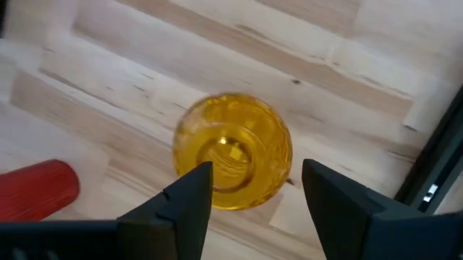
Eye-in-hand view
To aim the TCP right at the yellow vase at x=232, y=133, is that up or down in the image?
Up.

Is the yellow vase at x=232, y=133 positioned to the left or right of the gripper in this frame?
Left.

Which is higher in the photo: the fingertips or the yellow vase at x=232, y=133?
The yellow vase at x=232, y=133.

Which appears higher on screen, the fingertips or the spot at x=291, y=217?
The fingertips.

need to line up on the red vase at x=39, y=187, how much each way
Left 7 in, down 2 in.

